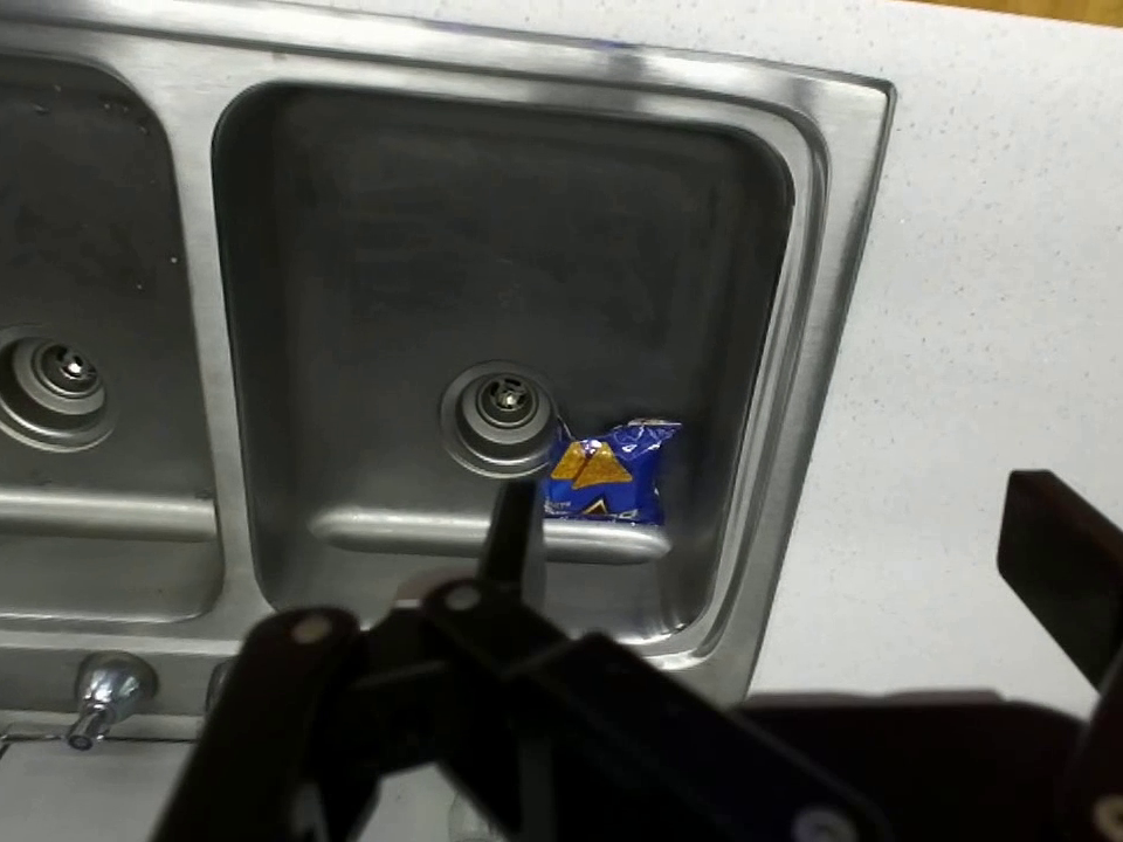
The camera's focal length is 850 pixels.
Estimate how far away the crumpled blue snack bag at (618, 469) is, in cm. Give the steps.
Physical size ≈ 9.0 cm
Endpoints: (551, 465), (658, 472)
Apparent size = √((658 − 551)² + (472 − 465)²) = 107 px
Depth = focal length × physical size ÷ apparent size = 850 × 9.0 ÷ 107 = 71.5 cm
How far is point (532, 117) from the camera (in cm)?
62.1
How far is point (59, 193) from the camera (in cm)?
63.2
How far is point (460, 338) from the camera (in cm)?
71.0
